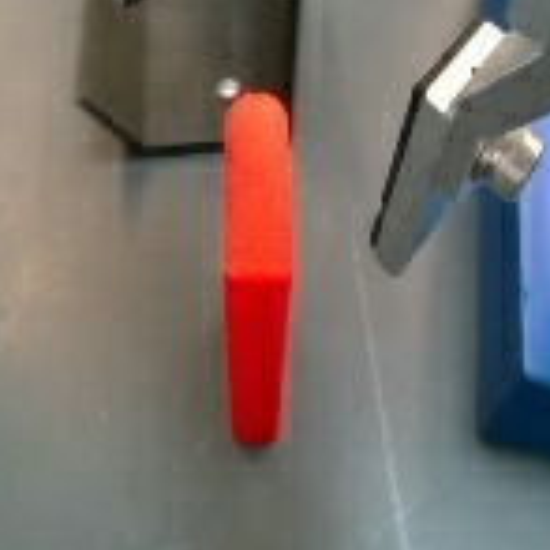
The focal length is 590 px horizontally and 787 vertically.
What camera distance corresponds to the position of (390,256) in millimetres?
136

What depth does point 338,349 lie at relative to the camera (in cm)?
26.5

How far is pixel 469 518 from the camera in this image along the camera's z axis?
240 mm

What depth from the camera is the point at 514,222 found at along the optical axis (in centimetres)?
24.1

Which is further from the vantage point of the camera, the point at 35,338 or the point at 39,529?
the point at 35,338

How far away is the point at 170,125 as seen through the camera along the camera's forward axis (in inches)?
11.87

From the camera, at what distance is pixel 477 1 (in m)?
0.358

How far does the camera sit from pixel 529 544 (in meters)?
0.238

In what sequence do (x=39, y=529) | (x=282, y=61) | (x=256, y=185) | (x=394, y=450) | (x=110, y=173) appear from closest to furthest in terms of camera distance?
(x=256, y=185) → (x=39, y=529) → (x=394, y=450) → (x=282, y=61) → (x=110, y=173)

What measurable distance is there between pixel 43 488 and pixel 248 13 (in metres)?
0.221

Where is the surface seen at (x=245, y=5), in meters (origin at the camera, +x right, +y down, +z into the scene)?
(-0.018, -0.120, 0.339)

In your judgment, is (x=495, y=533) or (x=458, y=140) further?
(x=495, y=533)

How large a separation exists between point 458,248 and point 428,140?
18.4cm

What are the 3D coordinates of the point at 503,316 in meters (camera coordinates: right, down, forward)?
(0.088, 0.011, 0.239)

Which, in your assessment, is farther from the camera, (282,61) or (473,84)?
(282,61)

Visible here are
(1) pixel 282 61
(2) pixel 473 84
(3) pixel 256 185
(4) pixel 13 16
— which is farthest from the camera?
(4) pixel 13 16

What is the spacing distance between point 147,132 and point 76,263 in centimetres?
6.3

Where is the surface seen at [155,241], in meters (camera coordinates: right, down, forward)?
(-0.058, -0.012, 0.282)

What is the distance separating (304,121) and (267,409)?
138mm

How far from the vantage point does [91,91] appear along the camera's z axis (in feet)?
0.892

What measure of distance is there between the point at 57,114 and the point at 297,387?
173 mm

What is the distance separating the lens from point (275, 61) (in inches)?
11.82

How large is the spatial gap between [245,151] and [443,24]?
22.0cm
